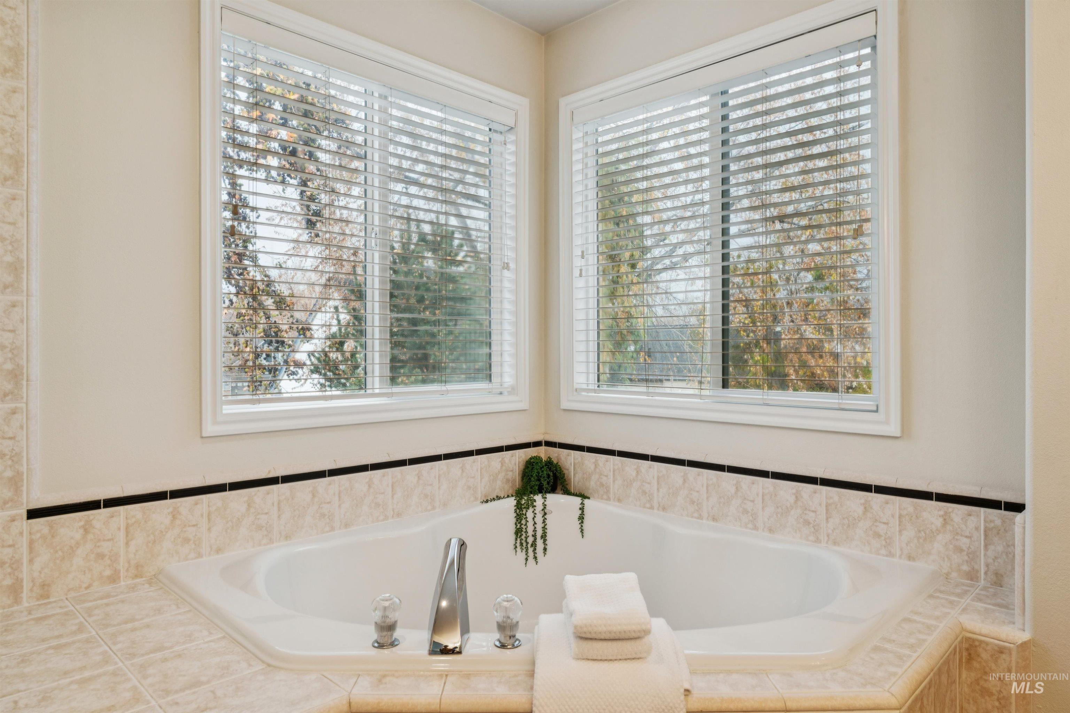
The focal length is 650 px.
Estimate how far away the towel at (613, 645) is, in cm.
128.6
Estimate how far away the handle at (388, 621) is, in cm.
131.9
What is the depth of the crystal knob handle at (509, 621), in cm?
131.9
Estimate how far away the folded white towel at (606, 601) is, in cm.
128.4
